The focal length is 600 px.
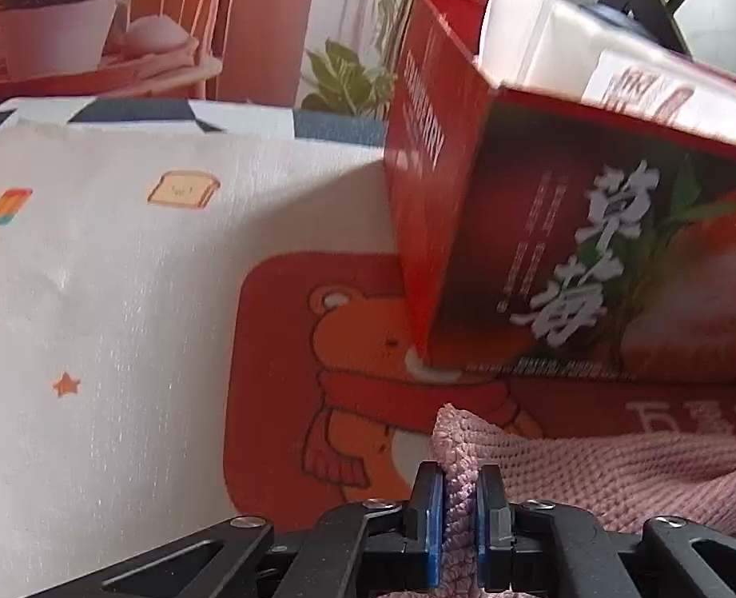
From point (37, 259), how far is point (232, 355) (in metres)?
0.120

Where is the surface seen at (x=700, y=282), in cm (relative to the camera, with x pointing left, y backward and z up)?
(-13.1, -21.2, 0.8)

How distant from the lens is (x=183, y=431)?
0.199 metres

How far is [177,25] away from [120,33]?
0.067 metres

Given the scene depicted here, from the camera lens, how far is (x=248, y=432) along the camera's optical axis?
20.3cm

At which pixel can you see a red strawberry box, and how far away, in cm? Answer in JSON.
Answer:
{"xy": [666, 266], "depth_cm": 20.7}

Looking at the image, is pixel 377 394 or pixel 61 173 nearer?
pixel 377 394

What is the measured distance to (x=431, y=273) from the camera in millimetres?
223

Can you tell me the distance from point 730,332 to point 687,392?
0.037 m

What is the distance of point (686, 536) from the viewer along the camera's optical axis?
0.079 meters

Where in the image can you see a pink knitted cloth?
[666, 476]

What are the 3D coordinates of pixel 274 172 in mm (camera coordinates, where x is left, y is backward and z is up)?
(59, -361, 78)

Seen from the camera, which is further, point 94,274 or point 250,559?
point 94,274

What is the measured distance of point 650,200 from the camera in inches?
7.47

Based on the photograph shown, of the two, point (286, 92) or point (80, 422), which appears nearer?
point (80, 422)

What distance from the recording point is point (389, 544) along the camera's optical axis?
95mm

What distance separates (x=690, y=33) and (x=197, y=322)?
121.7 centimetres

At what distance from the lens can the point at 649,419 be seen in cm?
23.3

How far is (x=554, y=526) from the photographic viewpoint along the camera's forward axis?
91 mm

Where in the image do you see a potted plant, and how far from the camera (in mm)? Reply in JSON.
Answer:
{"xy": [49, 4], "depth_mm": 486}
